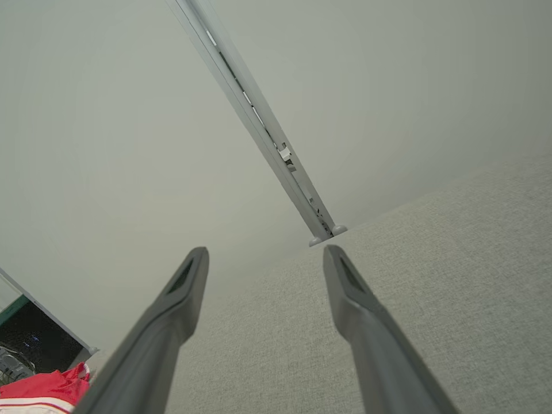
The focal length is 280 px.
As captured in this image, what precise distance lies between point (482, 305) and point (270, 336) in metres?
0.207

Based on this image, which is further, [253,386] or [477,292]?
[253,386]

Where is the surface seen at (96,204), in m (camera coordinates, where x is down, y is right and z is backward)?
(-0.006, -0.501, -0.768)

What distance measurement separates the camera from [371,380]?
6.6cm

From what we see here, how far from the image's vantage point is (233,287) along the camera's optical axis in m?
0.501

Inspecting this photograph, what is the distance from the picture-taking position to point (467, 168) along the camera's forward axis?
2.193 ft

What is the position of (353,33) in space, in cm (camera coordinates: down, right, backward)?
(-34.3, 15.3, -59.3)

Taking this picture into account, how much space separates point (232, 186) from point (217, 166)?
0.202 feet

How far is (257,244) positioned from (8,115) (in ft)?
2.356

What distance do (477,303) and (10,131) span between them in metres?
1.017

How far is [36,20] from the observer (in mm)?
609

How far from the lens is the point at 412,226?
371 millimetres

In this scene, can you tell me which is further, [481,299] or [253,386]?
[253,386]

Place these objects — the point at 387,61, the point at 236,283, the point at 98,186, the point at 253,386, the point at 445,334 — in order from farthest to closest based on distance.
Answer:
the point at 98,186 > the point at 387,61 > the point at 236,283 > the point at 253,386 > the point at 445,334

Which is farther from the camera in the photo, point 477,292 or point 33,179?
point 33,179

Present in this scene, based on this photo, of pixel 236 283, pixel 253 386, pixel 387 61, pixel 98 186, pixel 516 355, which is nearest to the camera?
pixel 516 355

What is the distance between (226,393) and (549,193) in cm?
39.4

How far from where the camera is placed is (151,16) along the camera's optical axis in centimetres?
60.0

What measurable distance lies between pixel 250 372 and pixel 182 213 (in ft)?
1.813

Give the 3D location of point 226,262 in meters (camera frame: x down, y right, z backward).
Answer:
(0.162, -0.146, -0.811)

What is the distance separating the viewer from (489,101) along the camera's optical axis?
61.5cm

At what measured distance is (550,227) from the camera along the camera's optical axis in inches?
10.20

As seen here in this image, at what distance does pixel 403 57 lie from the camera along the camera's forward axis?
0.600 m
